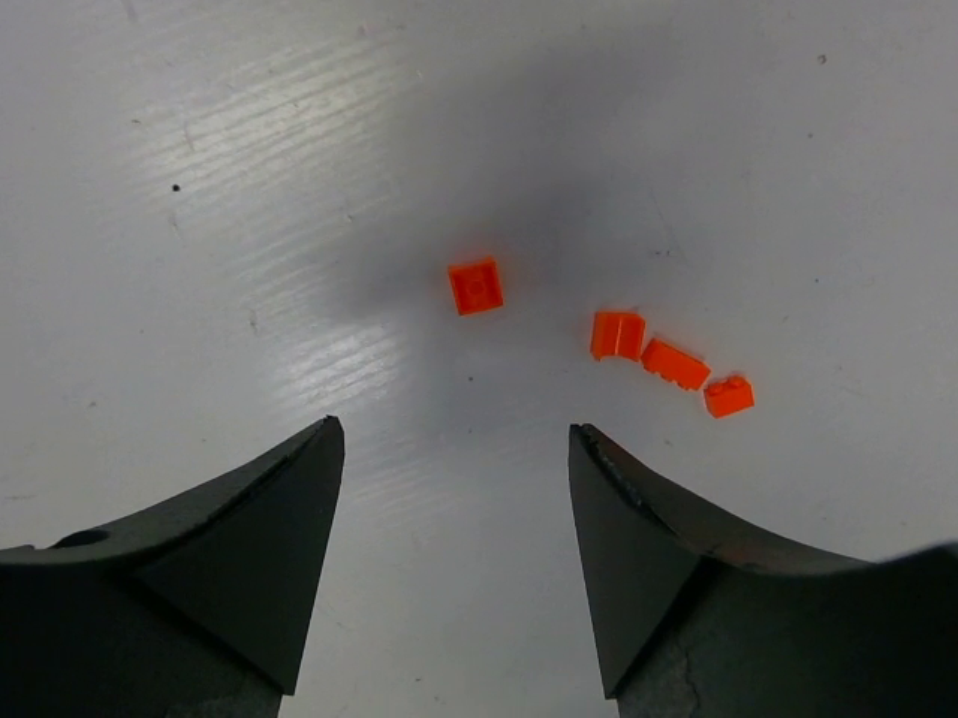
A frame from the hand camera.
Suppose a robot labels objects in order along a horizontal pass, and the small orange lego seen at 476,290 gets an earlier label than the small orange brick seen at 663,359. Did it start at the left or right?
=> left
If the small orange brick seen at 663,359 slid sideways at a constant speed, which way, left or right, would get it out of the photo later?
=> left
